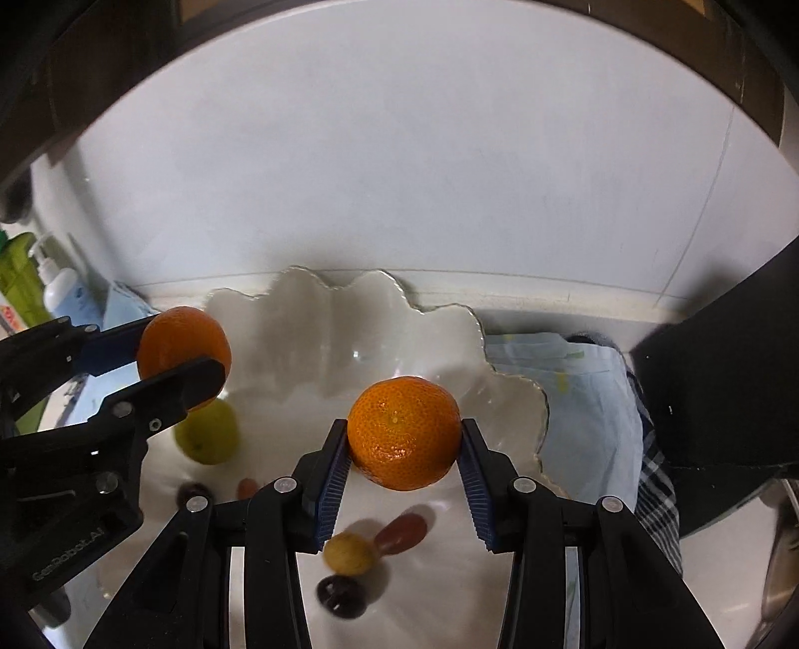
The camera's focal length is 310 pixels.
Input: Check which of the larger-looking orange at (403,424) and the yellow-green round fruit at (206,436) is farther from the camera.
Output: The yellow-green round fruit
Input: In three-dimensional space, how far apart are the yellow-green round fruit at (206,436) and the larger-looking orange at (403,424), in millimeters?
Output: 138 millimeters
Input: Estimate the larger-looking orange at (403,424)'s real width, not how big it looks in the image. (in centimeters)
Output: 4.0 centimeters
